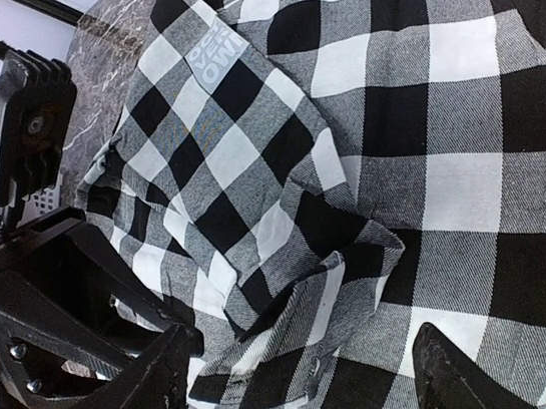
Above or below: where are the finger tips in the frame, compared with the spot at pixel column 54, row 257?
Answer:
below
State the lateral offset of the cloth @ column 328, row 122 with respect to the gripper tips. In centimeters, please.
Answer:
1.6 right
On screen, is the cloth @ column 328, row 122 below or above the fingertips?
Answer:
above
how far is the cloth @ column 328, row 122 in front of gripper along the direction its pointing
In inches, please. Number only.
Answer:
5.5
